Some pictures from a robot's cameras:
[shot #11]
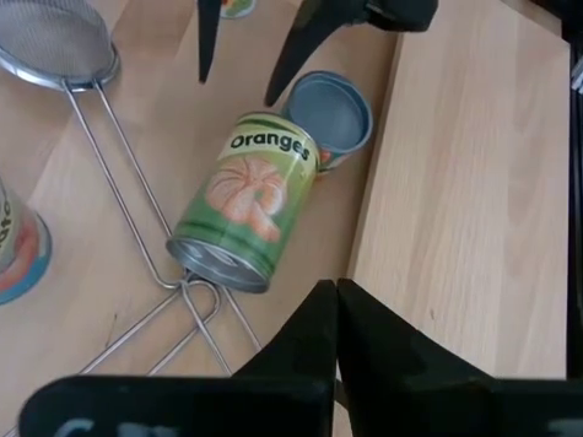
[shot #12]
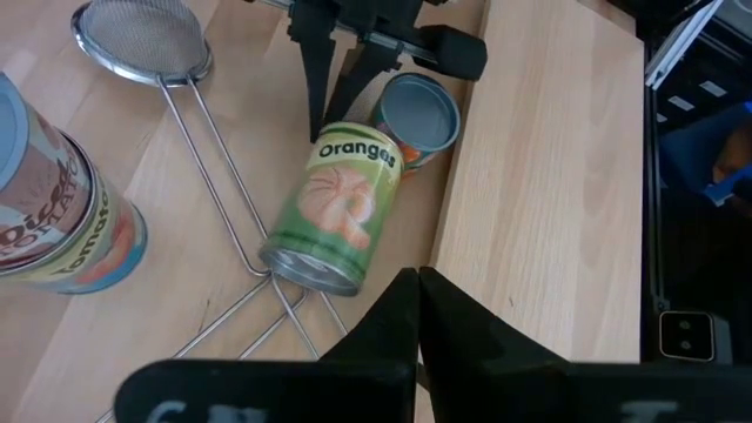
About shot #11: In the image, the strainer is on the left.
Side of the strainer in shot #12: left.
